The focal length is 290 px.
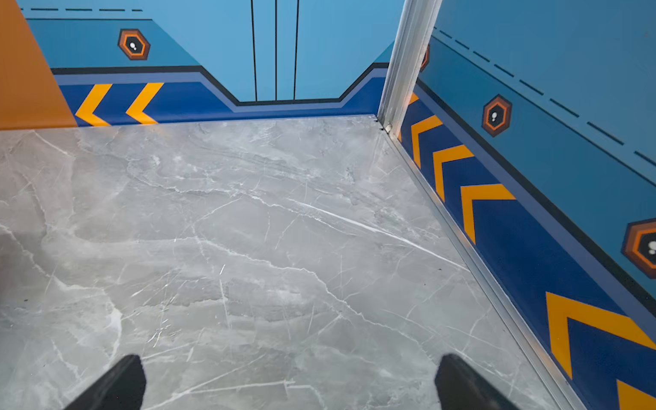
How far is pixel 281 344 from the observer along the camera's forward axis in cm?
26.0

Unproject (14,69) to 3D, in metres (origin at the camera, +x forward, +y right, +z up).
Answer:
(0.390, -0.478, 0.193)

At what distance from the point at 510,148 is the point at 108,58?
58.2 cm

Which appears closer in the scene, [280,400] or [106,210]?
[280,400]

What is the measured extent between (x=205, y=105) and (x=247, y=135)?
11.0 cm

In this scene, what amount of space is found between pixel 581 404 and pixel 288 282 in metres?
0.302

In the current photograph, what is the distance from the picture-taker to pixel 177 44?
43.7 cm

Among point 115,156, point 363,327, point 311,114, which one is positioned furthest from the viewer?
point 311,114

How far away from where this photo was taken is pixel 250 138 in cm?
47.2

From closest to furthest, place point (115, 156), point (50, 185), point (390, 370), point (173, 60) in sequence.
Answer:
point (390, 370) → point (50, 185) → point (115, 156) → point (173, 60)

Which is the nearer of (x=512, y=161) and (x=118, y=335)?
(x=118, y=335)

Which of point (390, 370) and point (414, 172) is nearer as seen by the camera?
point (390, 370)

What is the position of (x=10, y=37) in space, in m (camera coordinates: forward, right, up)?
(0.367, -0.456, 0.226)

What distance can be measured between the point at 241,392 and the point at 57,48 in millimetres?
521

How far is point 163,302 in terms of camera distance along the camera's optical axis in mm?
269

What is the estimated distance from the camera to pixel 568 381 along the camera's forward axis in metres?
0.324

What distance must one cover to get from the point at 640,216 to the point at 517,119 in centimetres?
14.2

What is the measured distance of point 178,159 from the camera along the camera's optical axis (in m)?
0.415

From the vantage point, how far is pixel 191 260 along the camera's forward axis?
0.304 meters

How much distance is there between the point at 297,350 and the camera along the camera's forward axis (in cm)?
25.9

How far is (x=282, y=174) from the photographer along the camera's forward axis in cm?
42.2

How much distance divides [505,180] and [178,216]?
40.5 centimetres

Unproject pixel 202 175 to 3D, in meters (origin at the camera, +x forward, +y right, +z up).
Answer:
(0.398, -0.183, 0.040)
